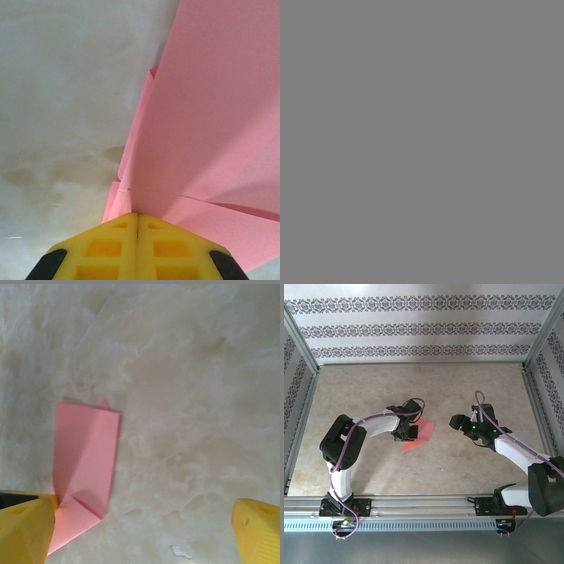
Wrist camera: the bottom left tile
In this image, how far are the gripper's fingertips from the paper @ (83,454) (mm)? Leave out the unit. 173
